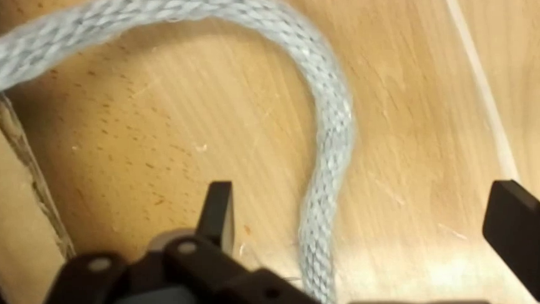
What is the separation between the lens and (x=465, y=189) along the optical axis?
23.5cm

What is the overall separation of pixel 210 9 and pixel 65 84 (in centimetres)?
8.5

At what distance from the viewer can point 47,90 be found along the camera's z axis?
23.3 centimetres

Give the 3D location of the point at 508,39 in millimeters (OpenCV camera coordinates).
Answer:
(111, -52, 211)

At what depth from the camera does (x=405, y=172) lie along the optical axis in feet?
0.77

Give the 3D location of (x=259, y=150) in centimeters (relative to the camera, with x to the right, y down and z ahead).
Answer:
(-0.5, -0.1, 23.5)

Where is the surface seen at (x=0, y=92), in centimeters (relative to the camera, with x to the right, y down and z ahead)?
(-10.6, -2.3, 18.5)

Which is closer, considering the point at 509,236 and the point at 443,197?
the point at 509,236

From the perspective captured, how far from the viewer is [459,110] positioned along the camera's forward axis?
0.22 meters

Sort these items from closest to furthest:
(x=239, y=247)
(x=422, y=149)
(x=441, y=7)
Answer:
(x=441, y=7) < (x=422, y=149) < (x=239, y=247)

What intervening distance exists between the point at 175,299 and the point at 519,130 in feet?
0.64

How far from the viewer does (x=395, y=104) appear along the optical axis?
22.4 centimetres

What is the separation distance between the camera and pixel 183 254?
0.359 ft

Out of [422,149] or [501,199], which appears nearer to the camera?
[501,199]

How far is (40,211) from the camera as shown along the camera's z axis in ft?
0.63

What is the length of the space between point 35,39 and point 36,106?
0.226 feet

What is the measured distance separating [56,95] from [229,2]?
0.10 m

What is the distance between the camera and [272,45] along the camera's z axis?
8.64 inches

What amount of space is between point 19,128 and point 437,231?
207 millimetres

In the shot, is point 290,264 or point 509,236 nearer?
point 509,236

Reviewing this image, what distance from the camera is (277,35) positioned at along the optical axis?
208 mm

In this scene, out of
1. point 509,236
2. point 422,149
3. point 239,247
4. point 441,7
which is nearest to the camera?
point 509,236

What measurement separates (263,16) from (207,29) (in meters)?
0.03
